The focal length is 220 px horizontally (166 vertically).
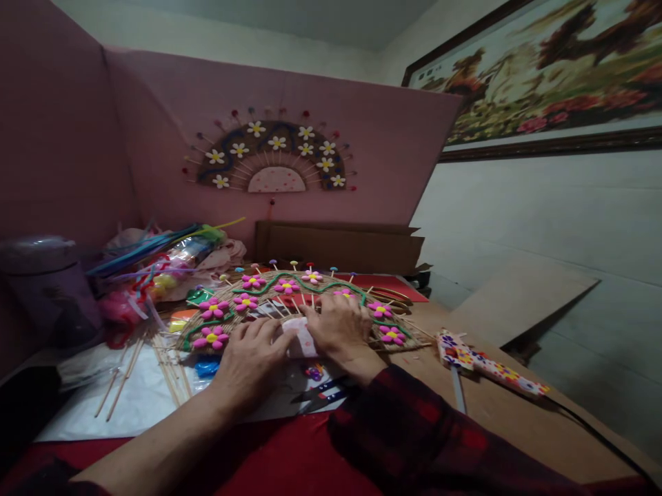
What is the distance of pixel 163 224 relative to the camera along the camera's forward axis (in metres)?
0.468

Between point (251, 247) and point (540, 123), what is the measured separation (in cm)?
156.5

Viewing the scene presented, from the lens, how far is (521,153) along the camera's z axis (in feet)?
4.306

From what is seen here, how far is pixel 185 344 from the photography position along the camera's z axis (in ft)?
0.871

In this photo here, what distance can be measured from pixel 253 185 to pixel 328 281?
1.160 ft

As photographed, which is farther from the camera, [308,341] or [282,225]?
[282,225]

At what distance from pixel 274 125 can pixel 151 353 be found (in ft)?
2.041

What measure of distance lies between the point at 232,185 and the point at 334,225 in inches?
12.72

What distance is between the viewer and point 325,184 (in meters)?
0.584

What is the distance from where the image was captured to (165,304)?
0.363 meters

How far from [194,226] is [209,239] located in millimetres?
73

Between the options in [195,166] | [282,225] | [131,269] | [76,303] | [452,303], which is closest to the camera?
[76,303]

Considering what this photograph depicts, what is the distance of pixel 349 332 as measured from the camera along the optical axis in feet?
1.006

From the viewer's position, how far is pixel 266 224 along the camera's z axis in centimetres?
57.9

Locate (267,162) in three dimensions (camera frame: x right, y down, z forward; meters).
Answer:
(-0.155, -0.274, 0.497)

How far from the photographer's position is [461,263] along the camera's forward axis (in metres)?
1.717

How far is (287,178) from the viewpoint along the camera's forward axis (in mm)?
527

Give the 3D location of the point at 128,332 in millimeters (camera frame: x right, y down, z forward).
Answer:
(-319, 181, 276)

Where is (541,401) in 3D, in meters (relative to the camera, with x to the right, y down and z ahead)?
(0.268, 0.271, 0.362)

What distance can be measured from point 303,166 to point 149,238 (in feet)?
1.384

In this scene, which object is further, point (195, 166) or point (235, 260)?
point (235, 260)

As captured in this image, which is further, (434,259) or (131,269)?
(434,259)

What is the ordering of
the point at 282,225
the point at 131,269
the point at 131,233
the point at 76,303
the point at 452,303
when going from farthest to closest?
the point at 452,303 > the point at 282,225 > the point at 131,233 > the point at 131,269 > the point at 76,303
